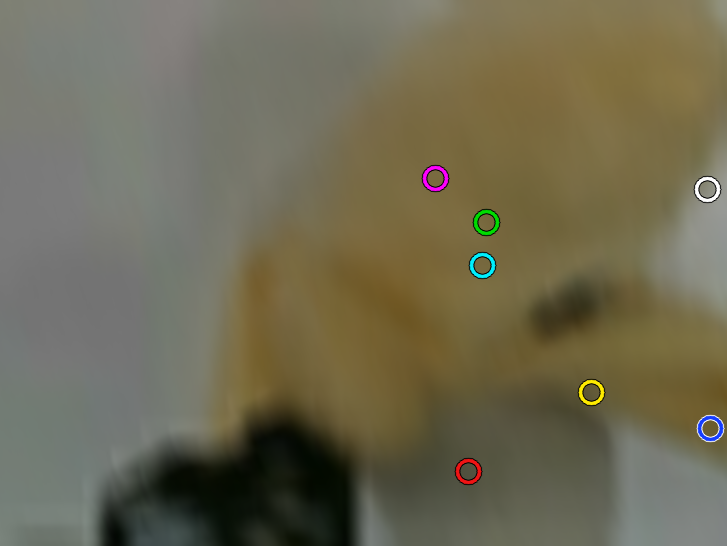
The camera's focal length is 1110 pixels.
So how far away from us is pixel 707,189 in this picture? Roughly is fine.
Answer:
That's 17 centimetres.
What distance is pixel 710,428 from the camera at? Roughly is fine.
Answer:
The camera is 16 centimetres from pixel 710,428.
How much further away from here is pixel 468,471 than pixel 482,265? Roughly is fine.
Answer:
My estimate is 2 centimetres.
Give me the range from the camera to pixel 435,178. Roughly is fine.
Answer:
Maybe 15 centimetres.
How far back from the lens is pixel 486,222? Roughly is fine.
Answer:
It's about 15 centimetres away.
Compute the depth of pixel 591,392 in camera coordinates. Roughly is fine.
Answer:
The depth is 16 centimetres.
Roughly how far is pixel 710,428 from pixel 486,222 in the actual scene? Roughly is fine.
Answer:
It comes to 4 centimetres.
